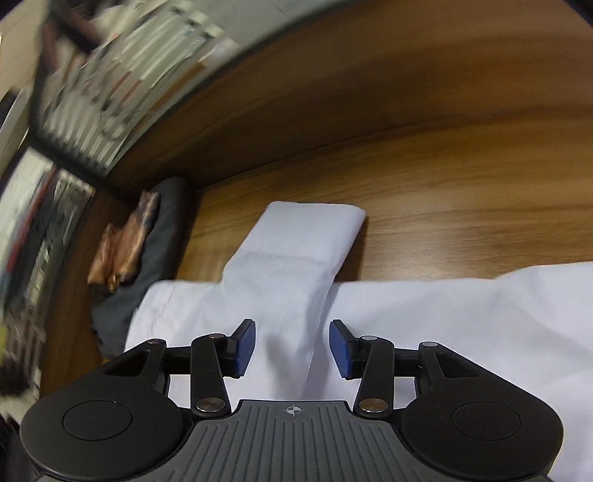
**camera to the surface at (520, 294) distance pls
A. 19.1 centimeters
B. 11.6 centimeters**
B

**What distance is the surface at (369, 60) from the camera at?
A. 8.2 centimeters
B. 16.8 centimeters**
B

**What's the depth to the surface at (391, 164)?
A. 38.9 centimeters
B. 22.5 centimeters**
B

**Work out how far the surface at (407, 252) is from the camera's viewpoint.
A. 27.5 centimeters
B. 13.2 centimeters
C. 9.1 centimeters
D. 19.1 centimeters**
D

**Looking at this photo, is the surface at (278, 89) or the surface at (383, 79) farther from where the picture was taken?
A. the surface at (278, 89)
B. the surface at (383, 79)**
A

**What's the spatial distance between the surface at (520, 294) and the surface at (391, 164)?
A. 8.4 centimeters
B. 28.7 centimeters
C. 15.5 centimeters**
C

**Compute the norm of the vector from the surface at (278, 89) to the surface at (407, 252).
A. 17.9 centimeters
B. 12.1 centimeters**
A

